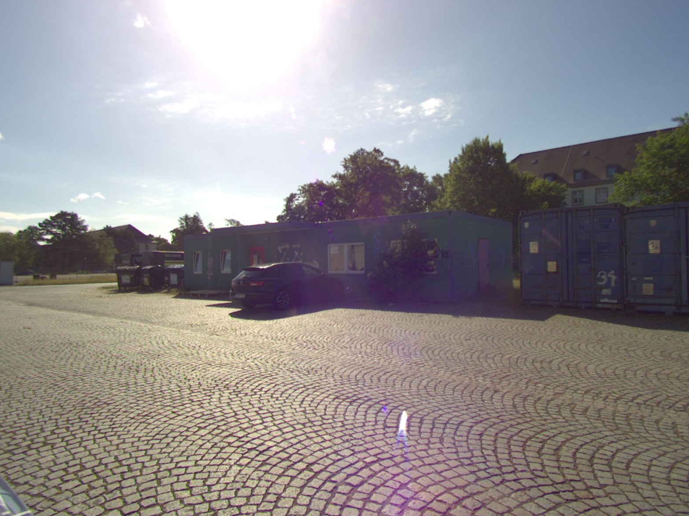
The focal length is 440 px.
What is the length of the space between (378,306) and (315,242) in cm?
482

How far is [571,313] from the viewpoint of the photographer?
11.7 metres

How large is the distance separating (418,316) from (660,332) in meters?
5.25

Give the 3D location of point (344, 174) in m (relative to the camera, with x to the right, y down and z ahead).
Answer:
(0.04, -8.51, 45.89)

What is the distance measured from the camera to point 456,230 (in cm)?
1452

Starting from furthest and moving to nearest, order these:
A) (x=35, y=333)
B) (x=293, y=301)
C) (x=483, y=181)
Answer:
(x=483, y=181), (x=293, y=301), (x=35, y=333)

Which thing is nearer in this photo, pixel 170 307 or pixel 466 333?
pixel 466 333

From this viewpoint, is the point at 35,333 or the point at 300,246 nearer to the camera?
the point at 35,333

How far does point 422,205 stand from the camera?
72.9 m

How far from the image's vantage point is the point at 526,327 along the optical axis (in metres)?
9.72

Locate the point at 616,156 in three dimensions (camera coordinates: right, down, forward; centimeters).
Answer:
(3943, -1446, 6478)

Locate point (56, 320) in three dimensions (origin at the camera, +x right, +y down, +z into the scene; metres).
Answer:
(-9.15, 1.94, 13.78)

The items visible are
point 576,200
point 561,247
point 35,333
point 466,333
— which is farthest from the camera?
point 576,200

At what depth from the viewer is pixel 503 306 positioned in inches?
545

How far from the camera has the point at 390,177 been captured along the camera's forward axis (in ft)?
152

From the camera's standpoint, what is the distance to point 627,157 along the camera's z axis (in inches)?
2494

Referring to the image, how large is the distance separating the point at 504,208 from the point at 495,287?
22538 mm

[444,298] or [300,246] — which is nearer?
[444,298]

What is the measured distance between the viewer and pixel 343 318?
12.1m

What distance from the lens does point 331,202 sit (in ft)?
147

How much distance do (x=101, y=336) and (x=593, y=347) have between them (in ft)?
32.8

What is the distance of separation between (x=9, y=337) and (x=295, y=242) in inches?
426

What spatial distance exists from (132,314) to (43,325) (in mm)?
3279
